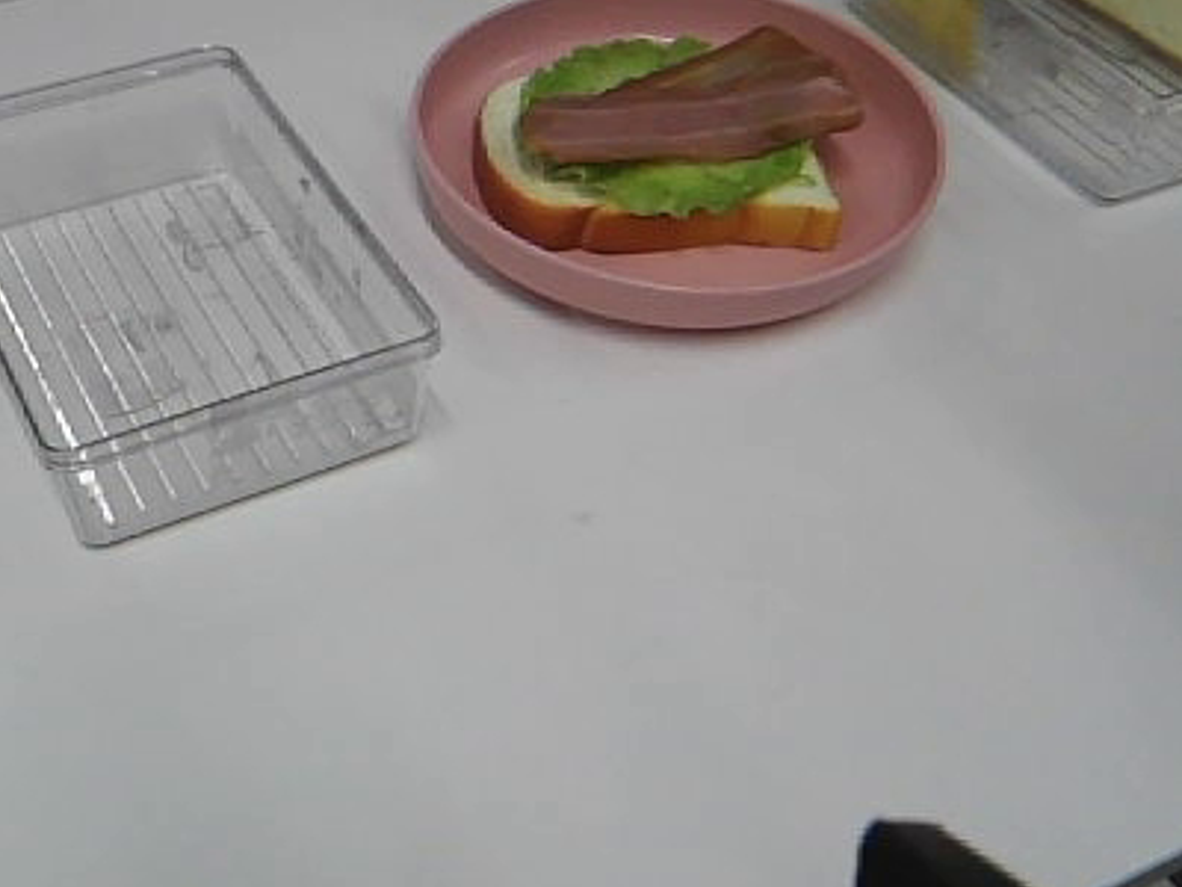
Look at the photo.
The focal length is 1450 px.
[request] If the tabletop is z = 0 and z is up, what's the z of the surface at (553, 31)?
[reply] 19 mm
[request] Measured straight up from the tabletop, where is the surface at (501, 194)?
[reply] 16 mm
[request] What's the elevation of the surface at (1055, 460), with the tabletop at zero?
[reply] 0 mm
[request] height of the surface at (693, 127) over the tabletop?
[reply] 39 mm
